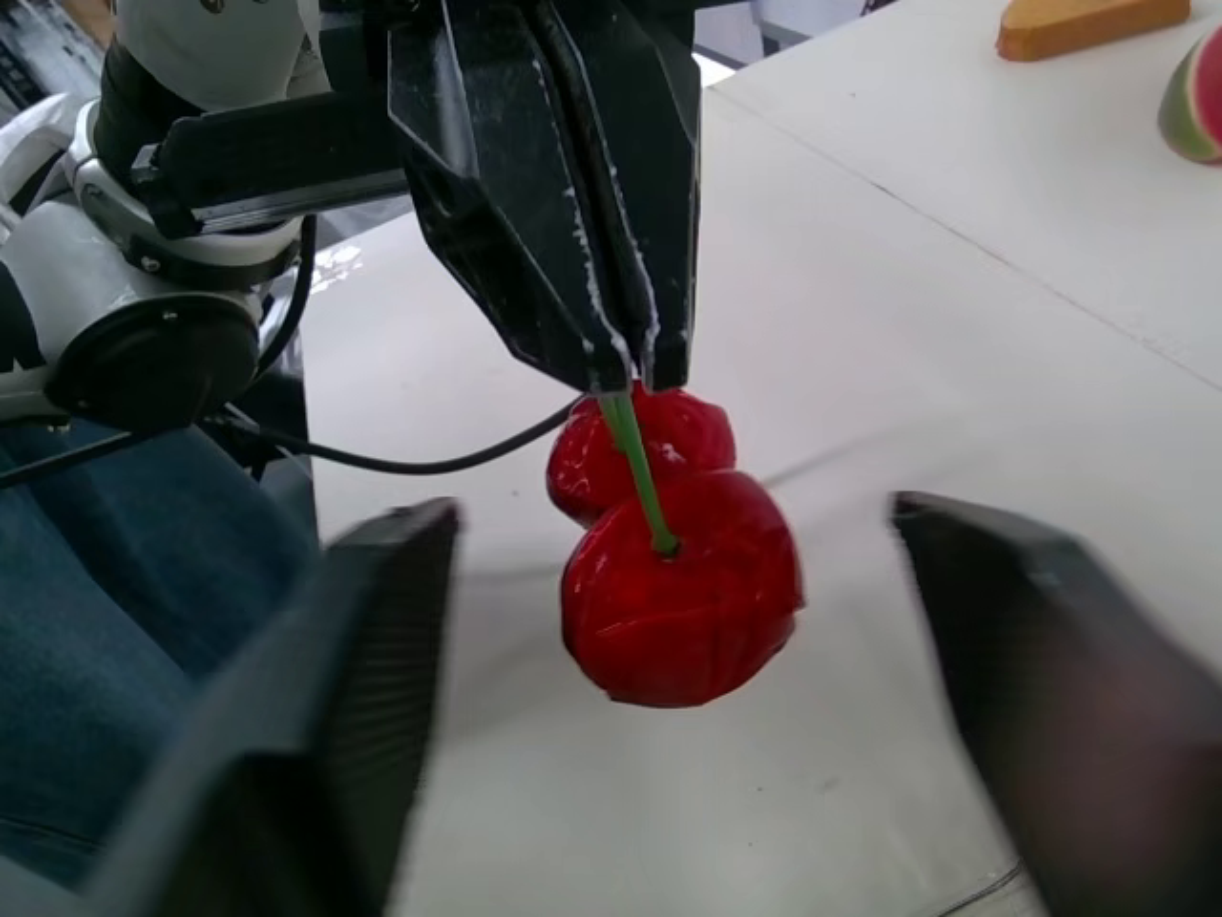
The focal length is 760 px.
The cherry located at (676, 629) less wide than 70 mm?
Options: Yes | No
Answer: Yes
